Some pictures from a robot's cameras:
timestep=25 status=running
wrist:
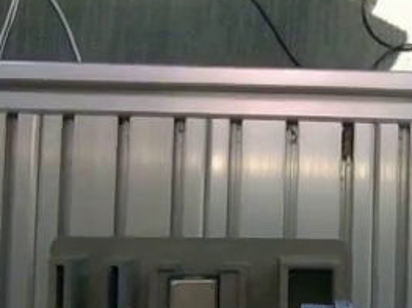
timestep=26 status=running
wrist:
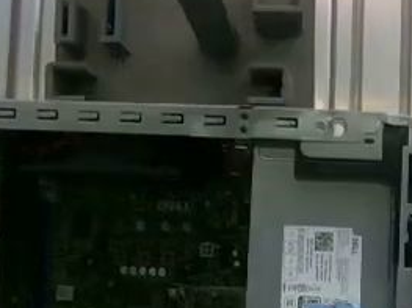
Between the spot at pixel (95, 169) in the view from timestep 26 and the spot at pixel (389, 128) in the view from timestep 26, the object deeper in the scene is the spot at pixel (95, 169) in the view from timestep 26.
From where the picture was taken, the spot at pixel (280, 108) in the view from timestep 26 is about 0.33 m away.
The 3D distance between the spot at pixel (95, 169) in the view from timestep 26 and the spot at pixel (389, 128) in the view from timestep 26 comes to 0.24 m.
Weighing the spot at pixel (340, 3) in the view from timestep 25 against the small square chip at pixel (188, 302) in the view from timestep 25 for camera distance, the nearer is the small square chip at pixel (188, 302) in the view from timestep 25.
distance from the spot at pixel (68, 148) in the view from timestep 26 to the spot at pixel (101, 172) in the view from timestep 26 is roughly 0.03 m
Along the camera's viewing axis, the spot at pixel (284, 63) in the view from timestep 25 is 1.30 m out.
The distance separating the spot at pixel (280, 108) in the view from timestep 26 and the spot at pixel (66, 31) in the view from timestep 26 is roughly 0.25 m.
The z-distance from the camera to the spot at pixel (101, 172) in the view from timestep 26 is 0.49 m.
